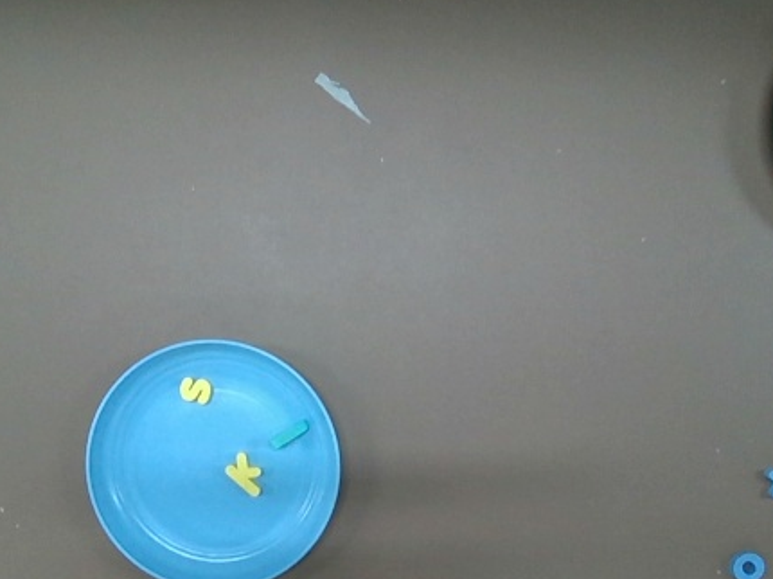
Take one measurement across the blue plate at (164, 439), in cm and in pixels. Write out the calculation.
True size: about 19.7 cm
Opposite edges: (87, 465), (340, 465)
Size in the image = 340 - 87 = 253 px
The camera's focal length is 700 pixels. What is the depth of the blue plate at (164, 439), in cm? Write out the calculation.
Depth = focal length * true size / size in the image = 700 * 19.7 / 253 = 54.5 cm
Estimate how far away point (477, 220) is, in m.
0.545
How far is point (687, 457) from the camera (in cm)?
55.3
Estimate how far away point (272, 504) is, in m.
0.556
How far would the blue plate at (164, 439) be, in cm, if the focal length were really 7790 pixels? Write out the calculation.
Depth = focal length * true size / size in the image = 7790 * 19.7 / 253 = 606.6 cm
